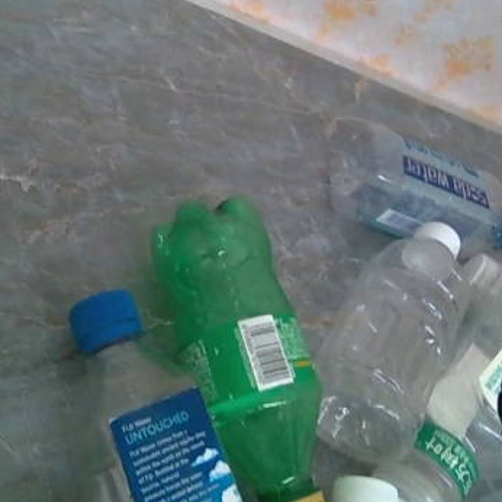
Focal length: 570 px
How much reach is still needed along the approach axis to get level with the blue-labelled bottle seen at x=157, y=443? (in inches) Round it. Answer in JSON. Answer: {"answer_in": 3}
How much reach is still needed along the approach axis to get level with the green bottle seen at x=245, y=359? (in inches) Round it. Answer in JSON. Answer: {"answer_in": 5}
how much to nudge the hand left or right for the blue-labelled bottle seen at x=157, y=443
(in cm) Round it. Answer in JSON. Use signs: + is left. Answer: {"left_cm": 2}
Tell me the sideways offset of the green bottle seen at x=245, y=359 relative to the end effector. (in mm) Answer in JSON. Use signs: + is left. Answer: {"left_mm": -13}
